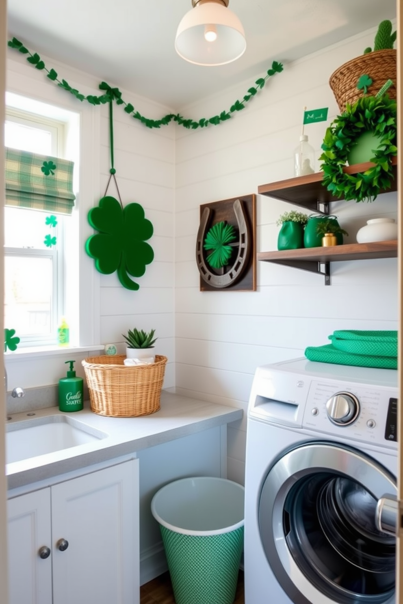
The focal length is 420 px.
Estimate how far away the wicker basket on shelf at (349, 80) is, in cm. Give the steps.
Edge pixels: (329, 85), (396, 70)
Physical span: about 23.1 cm
Span in pixels = sqrt((396 - 329)^2 + (85 - 70)^2) = 69 px
Distance from the camera = focal length * physical span / span in pixels = 420 * 23.1 / 69 = 140.6 cm
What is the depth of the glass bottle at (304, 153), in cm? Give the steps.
Edge pixels: (304, 134), (304, 175)
Physical span: about 16.4 cm
Span in pixels = 175 - 134 = 41 px
Distance from the camera = focal length * physical span / span in pixels = 420 * 16.4 / 41 = 168.0 cm
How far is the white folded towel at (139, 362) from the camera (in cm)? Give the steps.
Edge pixels: (123, 362), (154, 361)
Physical span: about 14.4 cm
Span in pixels = sqrt((154 - 123)^2 + (362 - 361)^2) = 31 px
Distance from the camera = focal length * physical span / span in pixels = 420 * 14.4 / 31 = 195.1 cm
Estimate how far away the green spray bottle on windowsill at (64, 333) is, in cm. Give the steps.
Edge pixels: (63, 317), (63, 346)
Physical span: about 14.6 cm
Span in pixels = 346 - 317 = 29 px
Distance from the camera = focal length * physical span / span in pixels = 420 * 14.6 / 29 = 211.4 cm
